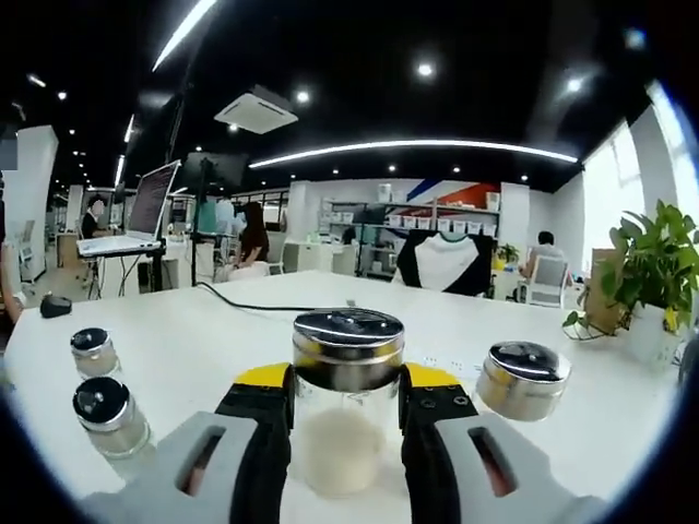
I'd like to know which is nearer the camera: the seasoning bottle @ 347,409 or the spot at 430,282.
The seasoning bottle @ 347,409.

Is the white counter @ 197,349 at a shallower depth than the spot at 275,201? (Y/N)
Y.

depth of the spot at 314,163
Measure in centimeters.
519.0 cm.

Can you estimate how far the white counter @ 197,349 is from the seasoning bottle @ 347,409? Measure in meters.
0.279 m.

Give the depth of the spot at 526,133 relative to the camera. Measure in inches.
92.8 in.

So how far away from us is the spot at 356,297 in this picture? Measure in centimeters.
66.5 cm.

